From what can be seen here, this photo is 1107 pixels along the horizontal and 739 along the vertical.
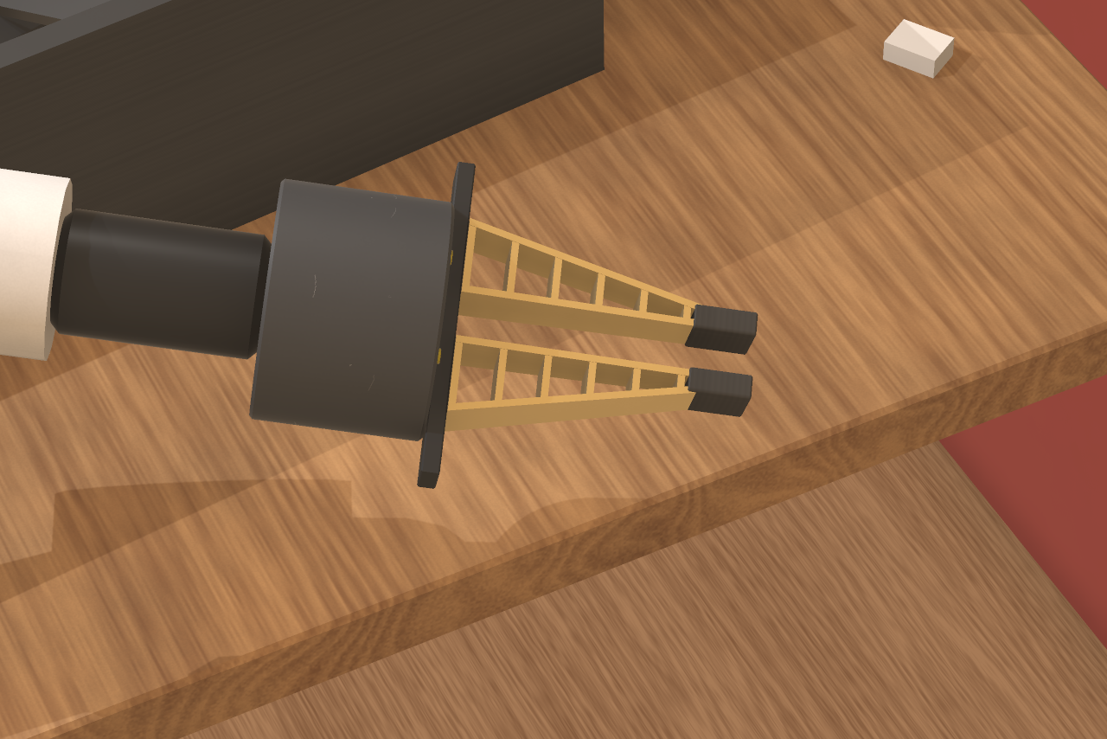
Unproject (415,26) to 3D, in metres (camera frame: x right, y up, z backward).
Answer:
(-0.053, 0.133, -1.218)

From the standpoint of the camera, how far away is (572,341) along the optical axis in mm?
1184

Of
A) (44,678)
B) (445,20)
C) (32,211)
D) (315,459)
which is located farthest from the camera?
(445,20)

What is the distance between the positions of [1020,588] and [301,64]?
85.2 cm

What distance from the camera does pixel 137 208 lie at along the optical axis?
3.923ft

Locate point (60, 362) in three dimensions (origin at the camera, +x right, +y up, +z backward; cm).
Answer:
(-18.5, 0.3, -118.2)

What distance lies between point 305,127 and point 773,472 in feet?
0.76

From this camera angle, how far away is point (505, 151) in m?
1.26

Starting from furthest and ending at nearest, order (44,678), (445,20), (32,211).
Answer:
(445,20) > (44,678) > (32,211)

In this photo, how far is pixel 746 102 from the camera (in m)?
1.28

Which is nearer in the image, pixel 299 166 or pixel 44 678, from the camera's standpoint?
pixel 44 678

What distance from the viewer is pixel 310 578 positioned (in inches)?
43.47

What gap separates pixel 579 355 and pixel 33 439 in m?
0.25

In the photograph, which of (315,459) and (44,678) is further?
(315,459)

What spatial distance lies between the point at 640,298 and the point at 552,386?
15.5 cm

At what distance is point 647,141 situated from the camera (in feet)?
4.14

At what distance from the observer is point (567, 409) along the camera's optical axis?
100.9 centimetres

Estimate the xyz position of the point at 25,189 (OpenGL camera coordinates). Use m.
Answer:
(-0.166, 0.057, -0.987)

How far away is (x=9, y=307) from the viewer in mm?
979

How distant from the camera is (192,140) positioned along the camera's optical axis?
1189 millimetres

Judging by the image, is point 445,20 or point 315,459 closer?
point 315,459

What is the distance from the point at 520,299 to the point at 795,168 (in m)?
0.27

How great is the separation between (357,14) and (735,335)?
0.25 meters
